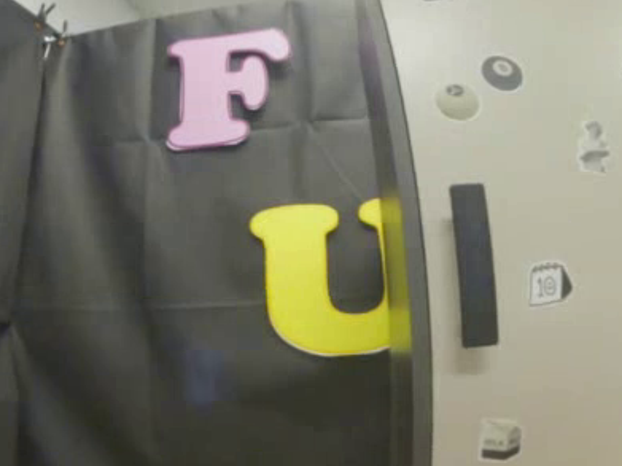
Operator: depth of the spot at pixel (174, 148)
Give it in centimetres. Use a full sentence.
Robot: The depth of the spot at pixel (174, 148) is 105.4 centimetres.
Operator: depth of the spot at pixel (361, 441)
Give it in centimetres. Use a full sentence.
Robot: The depth of the spot at pixel (361, 441) is 85.5 centimetres.
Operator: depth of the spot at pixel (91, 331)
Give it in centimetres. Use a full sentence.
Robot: The depth of the spot at pixel (91, 331) is 93.4 centimetres.
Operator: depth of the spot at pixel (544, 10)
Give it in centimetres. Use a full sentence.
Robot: The depth of the spot at pixel (544, 10) is 50.2 centimetres.
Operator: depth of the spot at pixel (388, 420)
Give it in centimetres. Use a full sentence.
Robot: The depth of the spot at pixel (388, 420) is 85.9 centimetres.
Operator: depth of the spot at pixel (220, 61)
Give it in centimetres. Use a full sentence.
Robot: The depth of the spot at pixel (220, 61) is 112.8 centimetres.
